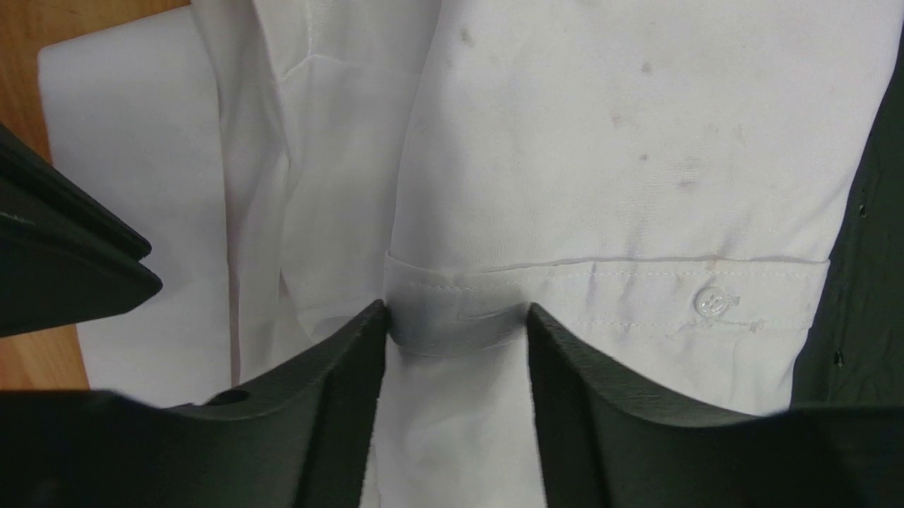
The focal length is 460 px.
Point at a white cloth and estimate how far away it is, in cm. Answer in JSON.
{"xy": [582, 156], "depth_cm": 14.8}
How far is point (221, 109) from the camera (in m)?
0.15
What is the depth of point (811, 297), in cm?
18.2
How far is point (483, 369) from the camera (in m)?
0.16
